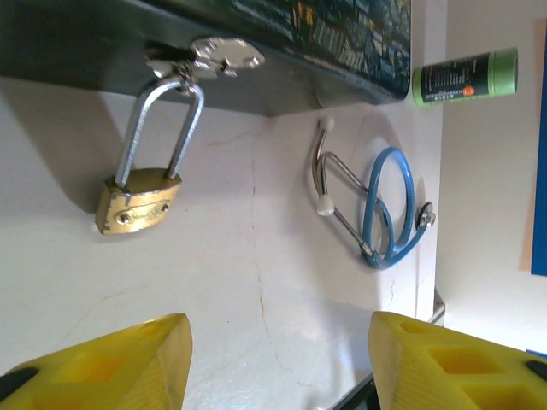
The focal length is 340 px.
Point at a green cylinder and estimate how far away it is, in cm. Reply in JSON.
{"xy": [489, 74], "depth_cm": 37.4}
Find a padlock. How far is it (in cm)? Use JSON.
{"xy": [138, 196], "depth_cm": 12.7}
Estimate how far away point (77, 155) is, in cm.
13.2
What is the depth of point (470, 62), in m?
0.39
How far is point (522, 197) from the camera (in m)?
0.55
